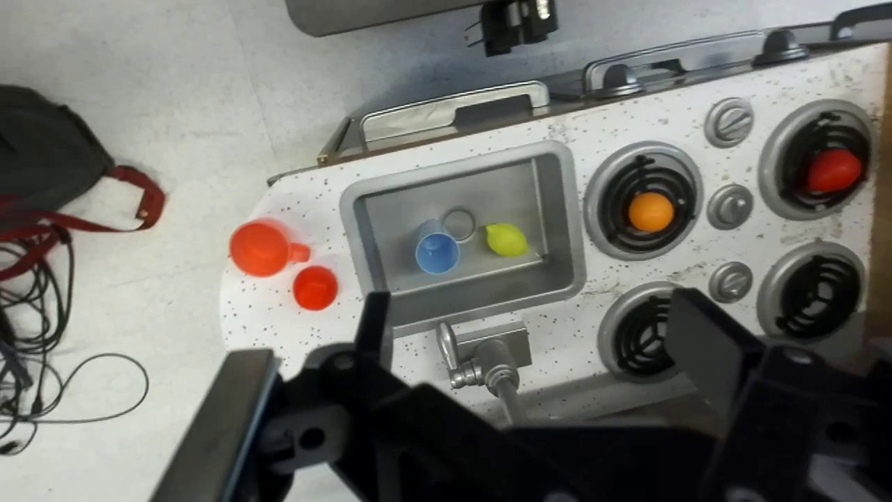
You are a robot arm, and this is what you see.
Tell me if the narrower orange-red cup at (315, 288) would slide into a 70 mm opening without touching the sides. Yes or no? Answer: Yes
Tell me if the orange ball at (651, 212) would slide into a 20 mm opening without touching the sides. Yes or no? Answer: No
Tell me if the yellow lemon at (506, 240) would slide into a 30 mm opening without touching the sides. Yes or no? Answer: No
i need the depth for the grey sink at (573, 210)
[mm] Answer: Maybe 551 mm.
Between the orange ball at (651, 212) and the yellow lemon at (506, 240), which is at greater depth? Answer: I think the yellow lemon.
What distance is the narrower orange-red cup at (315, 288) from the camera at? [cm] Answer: 52.7 cm, roughly.
